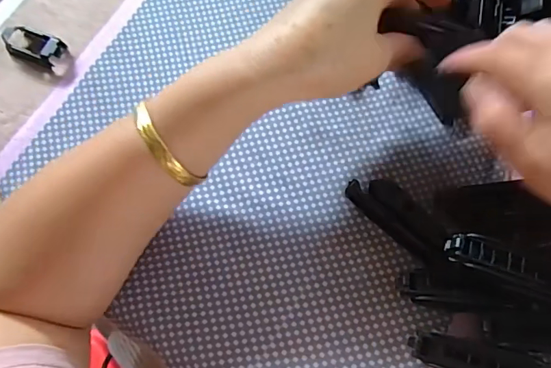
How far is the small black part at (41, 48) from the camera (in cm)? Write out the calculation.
Endpoints: (2, 33), (70, 63)
Physical size ≈ 5.5 cm
Size in the image = √((70 - 2)² + (63 - 33)²) = 74 px
Focal length ≈ 450 px
Distance from the camera = focal length · physical size / size in the image = 450 · 5.5 / 74 = 33.4 cm
